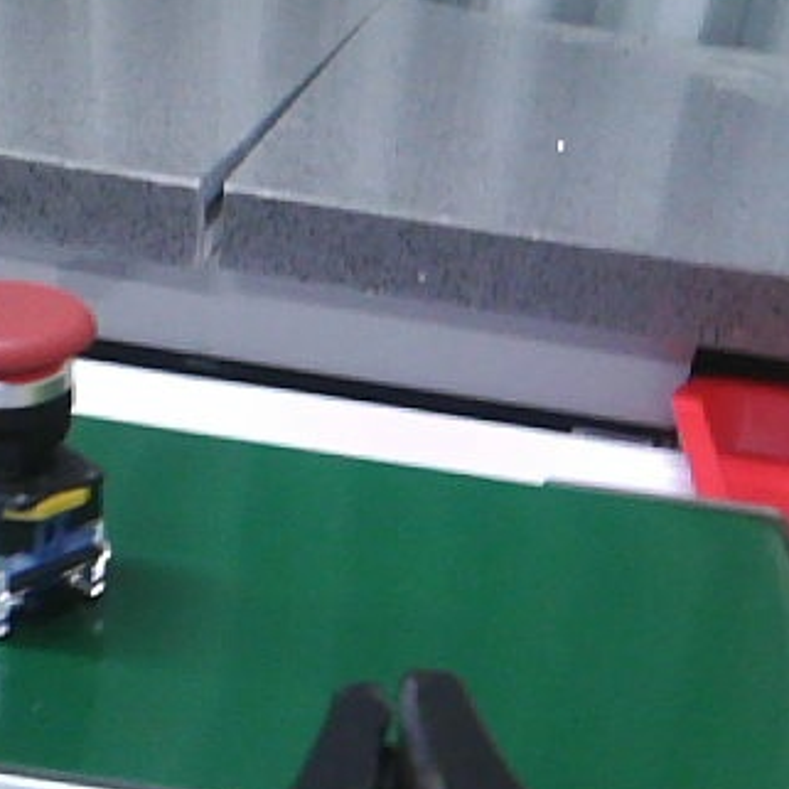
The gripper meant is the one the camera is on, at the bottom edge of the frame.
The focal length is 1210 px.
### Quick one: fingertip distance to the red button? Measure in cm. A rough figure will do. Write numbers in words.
seventeen centimetres

